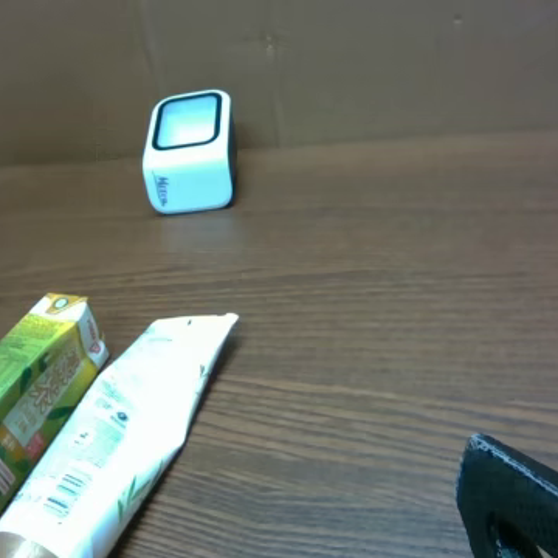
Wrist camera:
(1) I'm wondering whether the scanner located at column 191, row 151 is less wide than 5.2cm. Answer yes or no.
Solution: no
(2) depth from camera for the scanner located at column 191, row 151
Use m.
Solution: 0.504m
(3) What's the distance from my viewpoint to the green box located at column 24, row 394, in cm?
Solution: 29.7cm
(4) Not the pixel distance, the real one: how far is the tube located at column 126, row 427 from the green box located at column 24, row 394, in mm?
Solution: 66mm
